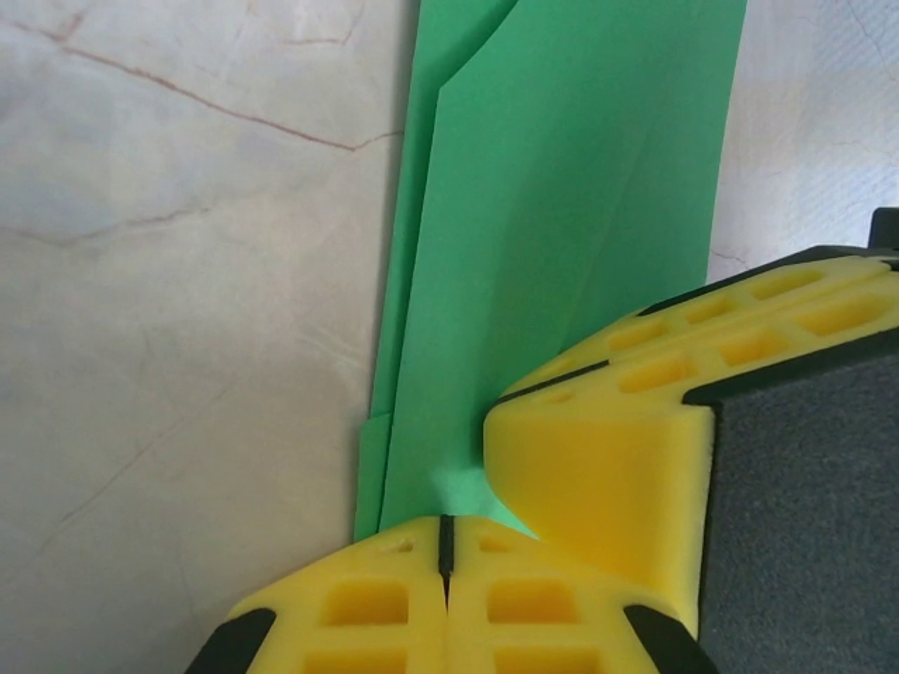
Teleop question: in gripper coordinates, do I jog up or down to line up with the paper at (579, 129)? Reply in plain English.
Move up.
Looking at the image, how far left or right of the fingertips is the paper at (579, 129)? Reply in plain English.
It comes to 0.9 in to the right.
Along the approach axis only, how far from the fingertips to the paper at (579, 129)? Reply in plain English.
I'd say 1.2 in.
